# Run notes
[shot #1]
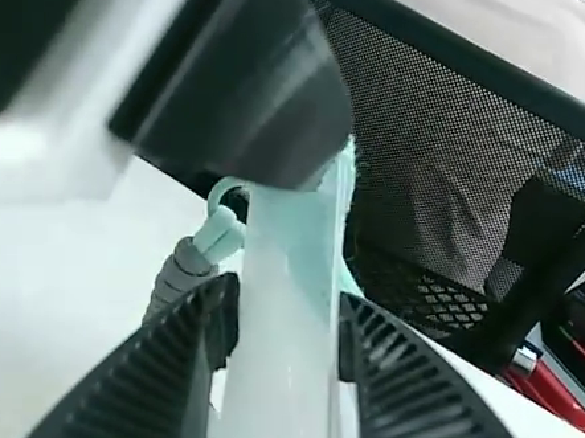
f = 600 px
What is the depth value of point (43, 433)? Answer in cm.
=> approximately 8.4 centimetres
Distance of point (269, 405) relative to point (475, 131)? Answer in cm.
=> approximately 58.9 centimetres
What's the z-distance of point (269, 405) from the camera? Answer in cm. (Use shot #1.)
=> approximately 12.2 centimetres
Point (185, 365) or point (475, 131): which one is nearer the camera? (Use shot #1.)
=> point (185, 365)
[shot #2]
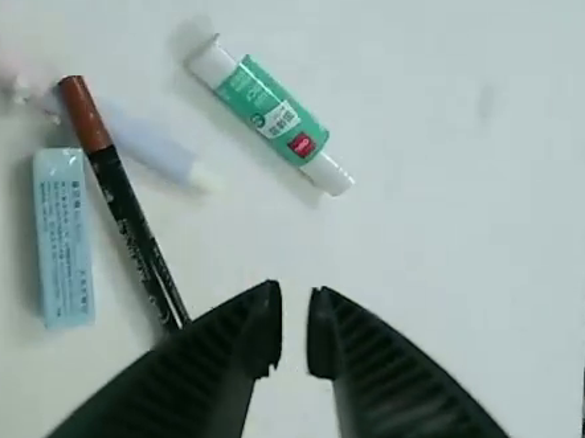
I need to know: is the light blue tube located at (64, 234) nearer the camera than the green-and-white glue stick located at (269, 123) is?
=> yep
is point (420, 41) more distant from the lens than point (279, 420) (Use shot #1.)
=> yep
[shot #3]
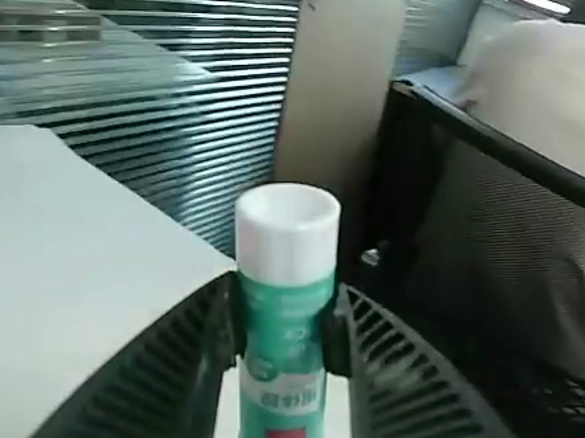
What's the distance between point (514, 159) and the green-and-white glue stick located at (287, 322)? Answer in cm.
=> approximately 57.5 centimetres
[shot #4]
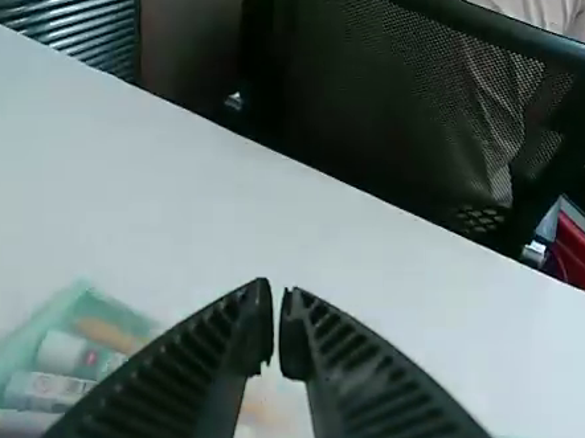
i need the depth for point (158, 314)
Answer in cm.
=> approximately 39.9 centimetres
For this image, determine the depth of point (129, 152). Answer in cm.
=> approximately 53.0 centimetres
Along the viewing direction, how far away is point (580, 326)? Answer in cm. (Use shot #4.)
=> approximately 51.9 centimetres
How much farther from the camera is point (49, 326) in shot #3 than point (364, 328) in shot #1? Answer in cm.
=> 40.7 centimetres
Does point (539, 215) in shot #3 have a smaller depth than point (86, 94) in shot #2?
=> nope
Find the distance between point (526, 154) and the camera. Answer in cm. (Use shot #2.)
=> approximately 35.7 centimetres
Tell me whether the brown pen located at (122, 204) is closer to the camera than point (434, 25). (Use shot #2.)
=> yep
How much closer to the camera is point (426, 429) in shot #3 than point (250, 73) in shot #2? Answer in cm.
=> 15.6 centimetres
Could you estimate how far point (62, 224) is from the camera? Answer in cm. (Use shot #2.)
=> approximately 21.8 centimetres
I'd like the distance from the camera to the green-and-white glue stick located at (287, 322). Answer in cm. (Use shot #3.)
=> approximately 13.2 centimetres
